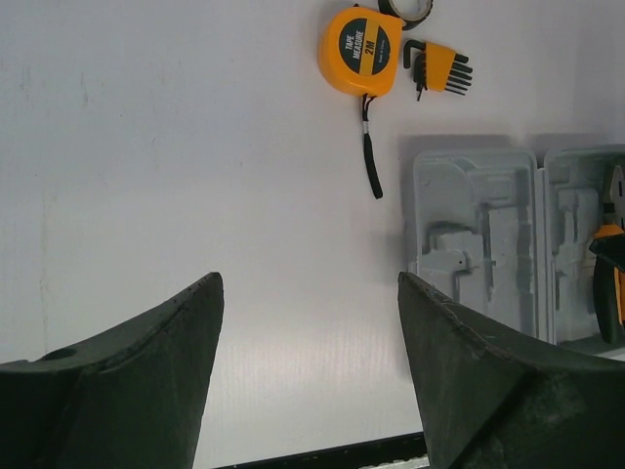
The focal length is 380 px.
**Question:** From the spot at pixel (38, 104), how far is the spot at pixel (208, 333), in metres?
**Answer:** about 0.204 m

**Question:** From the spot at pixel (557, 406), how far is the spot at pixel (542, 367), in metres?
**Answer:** about 0.006 m

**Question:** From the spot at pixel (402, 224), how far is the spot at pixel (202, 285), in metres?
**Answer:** about 0.216 m

